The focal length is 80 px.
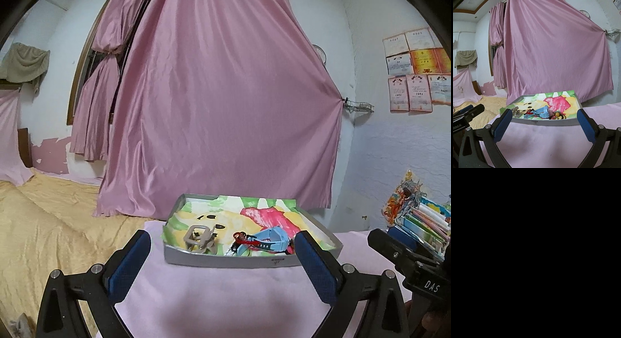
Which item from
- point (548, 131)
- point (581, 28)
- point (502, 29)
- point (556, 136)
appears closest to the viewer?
point (556, 136)

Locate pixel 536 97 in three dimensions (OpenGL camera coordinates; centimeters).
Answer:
(-0.4, -8.3, -49.6)

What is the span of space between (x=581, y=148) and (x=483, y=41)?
8.396ft

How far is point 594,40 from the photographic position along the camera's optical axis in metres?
0.73

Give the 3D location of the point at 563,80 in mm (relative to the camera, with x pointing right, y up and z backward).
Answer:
(333, 49, -988)

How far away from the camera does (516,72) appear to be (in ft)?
3.67

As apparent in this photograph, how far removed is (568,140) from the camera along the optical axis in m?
0.17

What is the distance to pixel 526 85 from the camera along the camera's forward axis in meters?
1.07

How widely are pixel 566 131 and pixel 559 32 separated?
1110 millimetres

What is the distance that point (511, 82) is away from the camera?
45.07 inches

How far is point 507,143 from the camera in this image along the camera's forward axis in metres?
0.18

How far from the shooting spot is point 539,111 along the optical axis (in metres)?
0.33

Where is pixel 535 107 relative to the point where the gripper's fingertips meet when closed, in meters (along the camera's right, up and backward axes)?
(-0.020, -0.079, -0.268)

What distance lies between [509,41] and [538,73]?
72.1 cm

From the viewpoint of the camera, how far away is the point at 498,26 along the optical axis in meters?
1.21

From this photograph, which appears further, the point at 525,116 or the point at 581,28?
the point at 581,28

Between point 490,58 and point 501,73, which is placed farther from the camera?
point 490,58

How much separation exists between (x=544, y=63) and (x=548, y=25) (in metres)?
0.60

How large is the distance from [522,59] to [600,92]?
1.20 metres

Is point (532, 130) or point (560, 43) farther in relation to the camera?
point (560, 43)

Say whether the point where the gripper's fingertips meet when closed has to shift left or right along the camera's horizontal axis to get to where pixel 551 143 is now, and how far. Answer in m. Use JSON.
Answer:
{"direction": "right", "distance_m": 0.024}

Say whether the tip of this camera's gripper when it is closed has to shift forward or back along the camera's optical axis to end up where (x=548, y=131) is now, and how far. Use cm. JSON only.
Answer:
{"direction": "forward", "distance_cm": 9.5}

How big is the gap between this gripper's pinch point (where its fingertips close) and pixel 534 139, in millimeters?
145

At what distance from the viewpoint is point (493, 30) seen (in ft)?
4.14

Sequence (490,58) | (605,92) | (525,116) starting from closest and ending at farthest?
(525,116)
(605,92)
(490,58)

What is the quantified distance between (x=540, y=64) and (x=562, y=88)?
0.43 m

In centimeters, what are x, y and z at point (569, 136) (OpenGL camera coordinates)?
(9.3, -15.2, -18.1)
